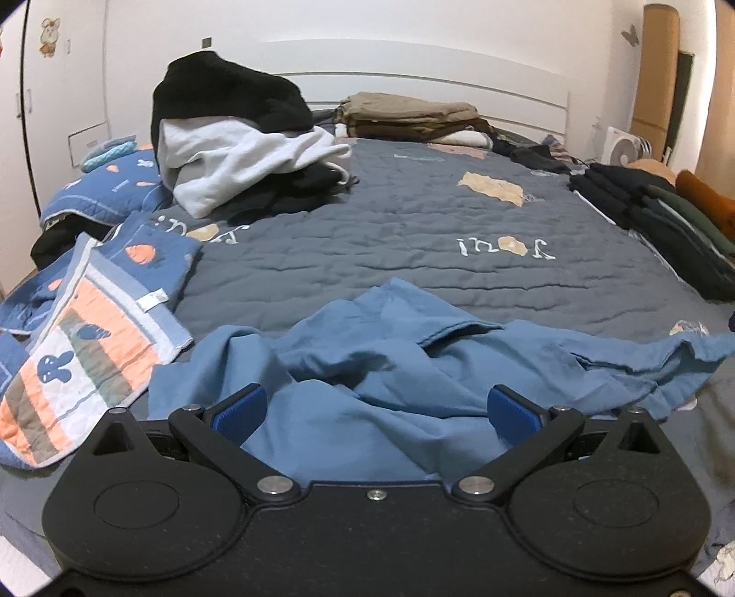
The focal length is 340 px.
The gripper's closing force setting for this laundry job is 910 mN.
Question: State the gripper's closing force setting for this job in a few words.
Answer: 910 mN

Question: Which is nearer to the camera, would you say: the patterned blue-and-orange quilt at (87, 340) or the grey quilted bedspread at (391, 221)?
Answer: patterned blue-and-orange quilt

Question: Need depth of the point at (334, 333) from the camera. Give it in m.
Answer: 0.34

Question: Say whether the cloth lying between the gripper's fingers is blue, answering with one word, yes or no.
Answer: Yes

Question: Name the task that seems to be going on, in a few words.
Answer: Folding or tidying laundry

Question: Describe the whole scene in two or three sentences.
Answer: A black two-fingered gripper with blue pads reaches over a bed with a dark grey quilted cover, where a crumpled blue cloth lies in front of it. Piles of dark, white and brown fabric sit further back, with a patterned blue, orange and white quilted cloth on the left. Behind the bed are a white headboard and a pale wall, with white cupboard doors on the left.

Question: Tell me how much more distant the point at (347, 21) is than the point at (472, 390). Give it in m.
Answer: 1.07

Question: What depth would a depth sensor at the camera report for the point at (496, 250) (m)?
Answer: 0.58

